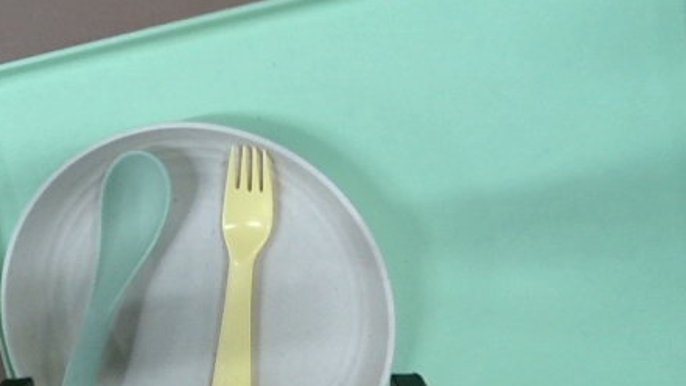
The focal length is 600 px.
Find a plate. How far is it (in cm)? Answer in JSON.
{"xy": [329, 319], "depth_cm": 31.0}
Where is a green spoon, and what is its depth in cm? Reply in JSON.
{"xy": [108, 273], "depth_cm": 30.5}
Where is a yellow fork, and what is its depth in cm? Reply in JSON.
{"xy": [237, 298], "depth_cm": 30.7}
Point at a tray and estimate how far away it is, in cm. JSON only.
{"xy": [563, 133], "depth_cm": 28.3}
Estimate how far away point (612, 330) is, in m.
0.29
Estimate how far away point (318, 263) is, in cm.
30.6
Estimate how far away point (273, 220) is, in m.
0.30
